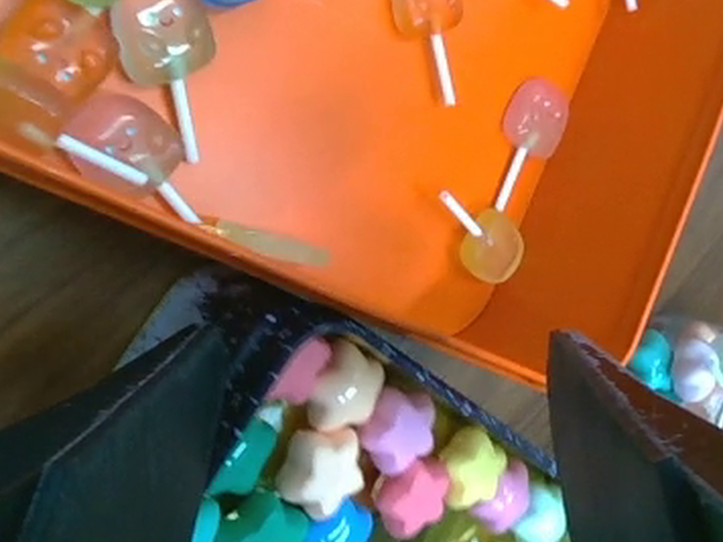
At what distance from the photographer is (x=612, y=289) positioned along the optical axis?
0.21m

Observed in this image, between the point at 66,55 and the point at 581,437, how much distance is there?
0.12m

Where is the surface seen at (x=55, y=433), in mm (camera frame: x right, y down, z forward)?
(-35, 19, 96)

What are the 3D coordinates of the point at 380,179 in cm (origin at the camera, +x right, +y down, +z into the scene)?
(0.5, -2.5, 21.4)

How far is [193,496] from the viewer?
134mm

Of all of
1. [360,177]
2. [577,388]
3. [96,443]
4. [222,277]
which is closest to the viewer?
[96,443]

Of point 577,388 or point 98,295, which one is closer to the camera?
point 577,388

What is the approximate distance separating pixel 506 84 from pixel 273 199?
0.09 meters

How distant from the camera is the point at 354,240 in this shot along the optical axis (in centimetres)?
21.3

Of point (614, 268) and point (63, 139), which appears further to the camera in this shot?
point (614, 268)

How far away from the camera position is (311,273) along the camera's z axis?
0.21m

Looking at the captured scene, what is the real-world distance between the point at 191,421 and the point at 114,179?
6.4cm

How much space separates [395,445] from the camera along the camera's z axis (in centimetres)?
20.1

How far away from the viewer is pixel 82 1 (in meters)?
0.16

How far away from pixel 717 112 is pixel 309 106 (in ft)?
0.37

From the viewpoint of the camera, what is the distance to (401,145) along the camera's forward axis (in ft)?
0.71

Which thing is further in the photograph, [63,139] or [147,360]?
[63,139]

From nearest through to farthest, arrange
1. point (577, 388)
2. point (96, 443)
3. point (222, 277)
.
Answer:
point (96, 443)
point (577, 388)
point (222, 277)

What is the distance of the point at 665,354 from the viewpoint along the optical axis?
28.9 cm

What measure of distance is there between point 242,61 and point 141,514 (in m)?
0.11

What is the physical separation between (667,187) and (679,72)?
0.04 meters

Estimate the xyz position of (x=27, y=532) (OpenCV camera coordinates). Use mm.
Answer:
(-31, 24, 78)

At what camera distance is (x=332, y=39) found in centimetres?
19.7
